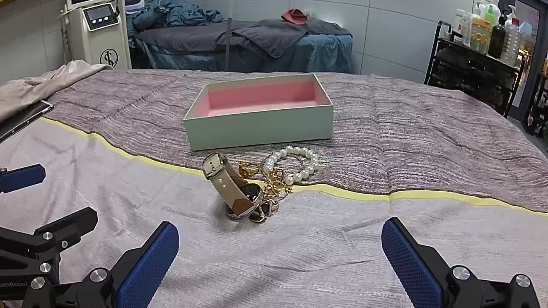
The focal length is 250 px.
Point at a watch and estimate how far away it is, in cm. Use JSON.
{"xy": [240, 196], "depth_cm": 20.8}
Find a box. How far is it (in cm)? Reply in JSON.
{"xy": [227, 102], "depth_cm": 45.0}
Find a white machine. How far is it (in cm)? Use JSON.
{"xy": [93, 14], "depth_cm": 107.0}
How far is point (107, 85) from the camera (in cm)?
58.3
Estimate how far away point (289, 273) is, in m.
0.169
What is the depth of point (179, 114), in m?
0.444
